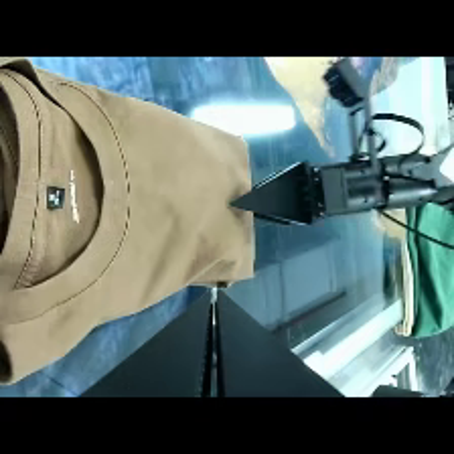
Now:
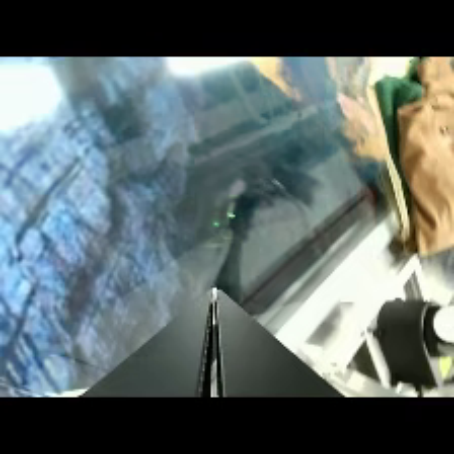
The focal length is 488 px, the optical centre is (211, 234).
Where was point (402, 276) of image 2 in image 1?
[397, 365]
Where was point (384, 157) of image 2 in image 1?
[400, 246]
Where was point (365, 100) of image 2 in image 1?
hidden
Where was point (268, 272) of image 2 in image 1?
[283, 321]
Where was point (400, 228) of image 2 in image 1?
[402, 318]
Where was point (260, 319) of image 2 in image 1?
hidden
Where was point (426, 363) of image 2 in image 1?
out of view
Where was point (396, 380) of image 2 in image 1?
out of view
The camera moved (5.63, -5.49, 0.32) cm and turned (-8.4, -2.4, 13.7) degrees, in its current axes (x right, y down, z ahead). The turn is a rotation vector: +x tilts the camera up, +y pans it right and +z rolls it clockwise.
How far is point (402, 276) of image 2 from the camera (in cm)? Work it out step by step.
In image 1: (397, 365)
Lens distortion: small
Corrected for the turn = (397, 365) rotated by (8.4, 2.4, -13.7) degrees = (434, 244)
Parallax in x = 434 - 402 = 32 px
Pixels from centre = 434 - 211 = 223 px
Depth = (focal length · move right - pixels from centre · move ahead) / parallax = (488 · 5.63 - 223 · 0.32) / 32 = (2747.44 - 71.36) / 32 = 2676.08 / 32 = 83.6 cm
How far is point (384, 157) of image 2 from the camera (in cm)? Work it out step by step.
In image 1: (400, 246)
Lens distortion: small
Corrected for the turn = (400, 246) rotated by (8.4, 2.4, -13.7) degrees = (415, 125)
Parallax in y = 125 - 157 = -32 px
Pixels from centre = 125 - 234 = -109 px
Depth = (focal length · move down - pixels from centre · move ahead) / parallax = (488 · (-5.49) - (-109) · 0.32) / (-32) = (-2679.12 - (-34.88)) / (-32) = -2644.24 / (-32) = 82.6 cm
